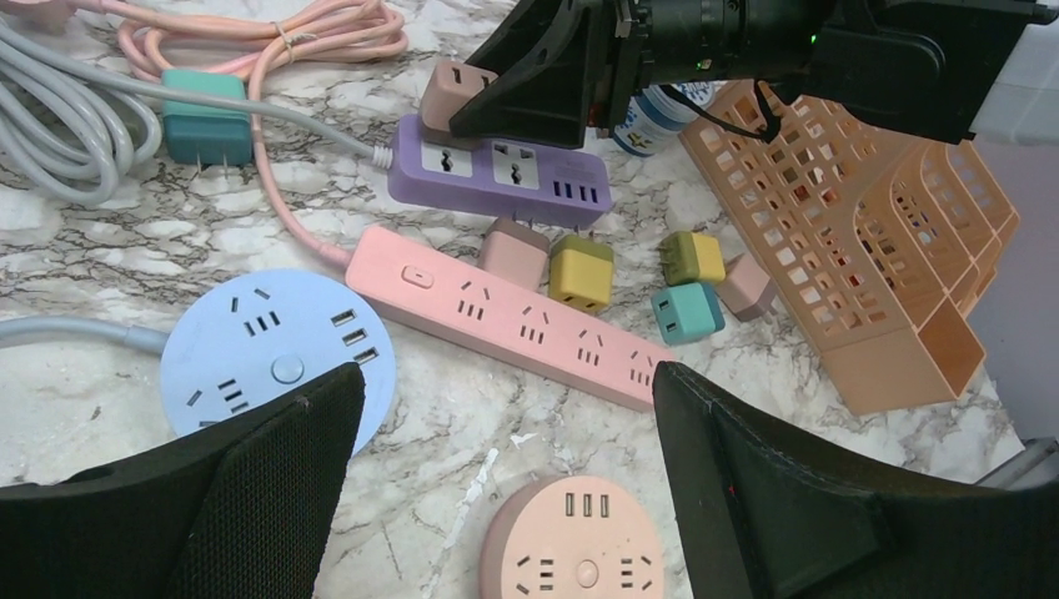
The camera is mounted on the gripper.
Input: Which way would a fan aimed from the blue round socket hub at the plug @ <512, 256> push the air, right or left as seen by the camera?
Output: right
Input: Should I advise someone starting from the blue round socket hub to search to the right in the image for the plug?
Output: yes
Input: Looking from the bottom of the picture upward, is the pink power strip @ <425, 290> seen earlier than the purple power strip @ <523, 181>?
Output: yes
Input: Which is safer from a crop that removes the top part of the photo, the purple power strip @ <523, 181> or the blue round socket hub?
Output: the blue round socket hub
